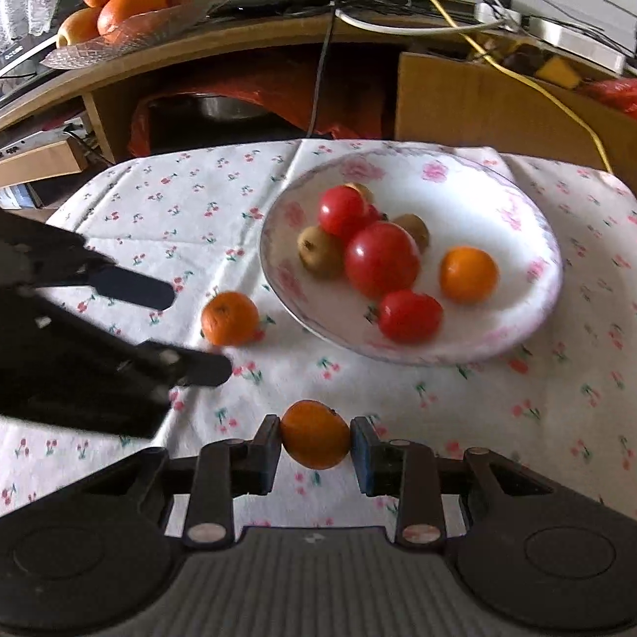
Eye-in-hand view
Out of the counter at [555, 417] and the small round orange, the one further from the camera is the counter.
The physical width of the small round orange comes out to 1.1 inches.
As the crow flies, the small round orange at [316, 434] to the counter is 5.0 inches.
